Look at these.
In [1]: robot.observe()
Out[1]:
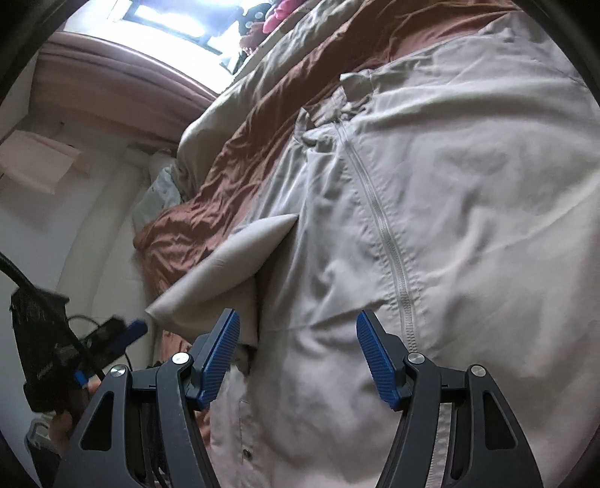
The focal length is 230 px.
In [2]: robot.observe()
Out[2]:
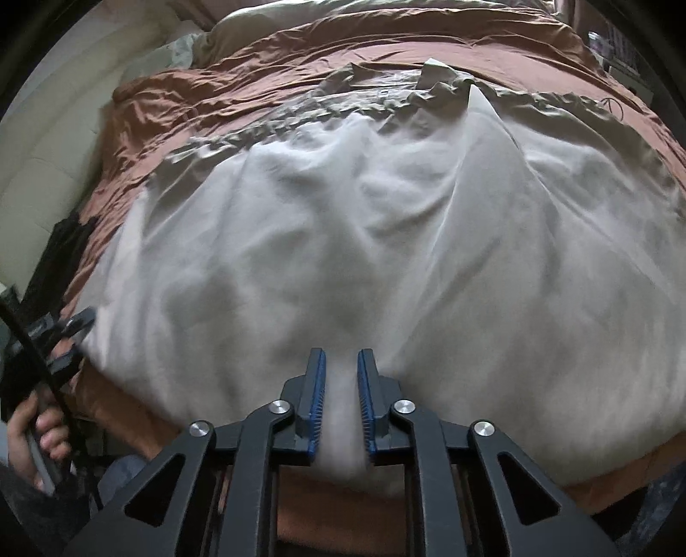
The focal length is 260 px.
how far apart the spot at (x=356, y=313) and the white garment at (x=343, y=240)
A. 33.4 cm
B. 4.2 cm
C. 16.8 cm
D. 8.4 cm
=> B
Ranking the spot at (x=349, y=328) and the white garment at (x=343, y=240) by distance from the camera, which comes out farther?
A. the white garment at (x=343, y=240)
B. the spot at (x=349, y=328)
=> A
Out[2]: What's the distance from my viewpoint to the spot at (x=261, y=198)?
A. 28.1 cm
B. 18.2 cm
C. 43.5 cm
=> B
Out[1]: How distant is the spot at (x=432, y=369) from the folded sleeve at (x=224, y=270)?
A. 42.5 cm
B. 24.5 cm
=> B
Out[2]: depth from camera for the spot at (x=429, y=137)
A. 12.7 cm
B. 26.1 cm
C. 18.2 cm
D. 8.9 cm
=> C
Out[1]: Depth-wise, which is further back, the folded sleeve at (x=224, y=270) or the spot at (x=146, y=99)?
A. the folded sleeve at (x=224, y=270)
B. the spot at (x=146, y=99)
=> B
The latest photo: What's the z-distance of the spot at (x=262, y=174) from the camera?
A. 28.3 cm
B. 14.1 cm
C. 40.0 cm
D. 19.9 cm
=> D
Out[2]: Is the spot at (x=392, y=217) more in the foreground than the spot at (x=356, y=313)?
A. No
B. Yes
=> A
